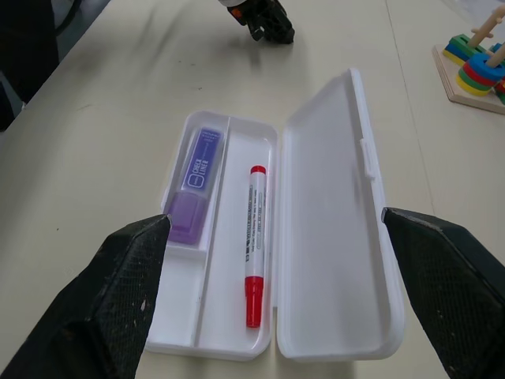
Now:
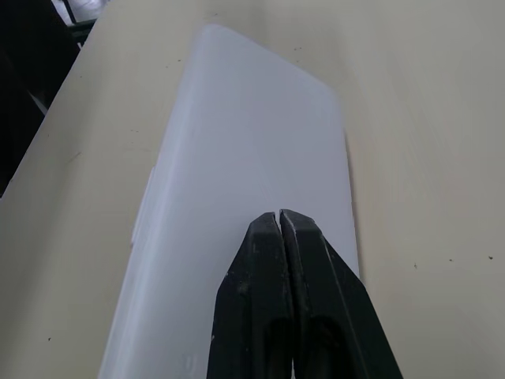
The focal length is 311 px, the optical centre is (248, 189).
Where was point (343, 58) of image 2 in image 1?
[289, 105]
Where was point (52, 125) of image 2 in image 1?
[65, 90]
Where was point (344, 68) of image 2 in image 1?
[289, 112]
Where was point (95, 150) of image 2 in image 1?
[106, 121]
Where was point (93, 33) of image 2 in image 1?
[100, 21]
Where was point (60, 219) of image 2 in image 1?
[78, 166]
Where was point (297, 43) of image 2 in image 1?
[261, 85]
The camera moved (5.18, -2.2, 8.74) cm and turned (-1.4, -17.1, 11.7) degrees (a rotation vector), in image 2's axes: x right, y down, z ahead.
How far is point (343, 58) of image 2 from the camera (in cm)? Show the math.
Same point in image 1: (289, 105)
Lens distortion: small
With the camera's turn undone = (289, 105) rotated by (1.4, 17.1, -11.7) degrees = (369, 72)
Shift in x = 369 - 343 = 26 px
Pixels from centre = 369 - 248 = 121 px
Depth = (focal length * move right - pixels from centre * move ahead) / shift = (311 * 5.18 - 121 * 8.74) / 26 = (1610.98 - 1057.54) / 26 = 553.44 / 26 = 21.3 cm
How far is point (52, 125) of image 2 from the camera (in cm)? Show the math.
Same point in image 1: (65, 90)
Lens distortion: small
With the camera's turn undone = (65, 90) rotated by (1.4, 17.1, -11.7) degrees = (158, 120)
Shift in x = 158 - 52 = 106 px
Pixels from centre = 158 - 248 = -90 px
Depth = (focal length * move right - pixels from centre * move ahead) / shift = (311 * 5.18 - (-90) * 8.74) / 106 = (1610.98 - (-786.6)) / 106 = 2397.58 / 106 = 22.6 cm
